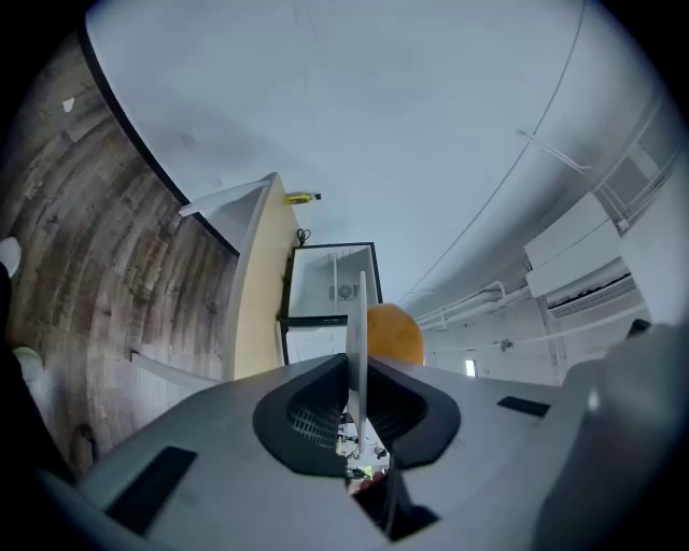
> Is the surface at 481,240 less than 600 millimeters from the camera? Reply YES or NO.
NO.
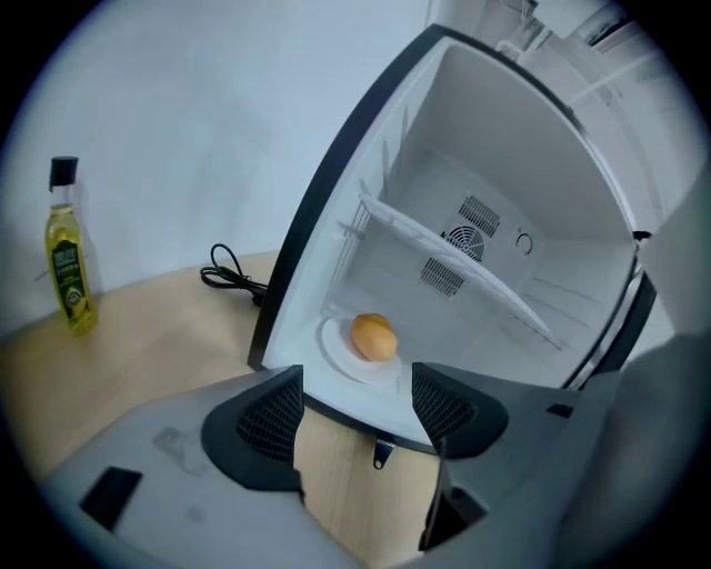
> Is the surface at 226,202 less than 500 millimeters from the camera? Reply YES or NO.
YES.
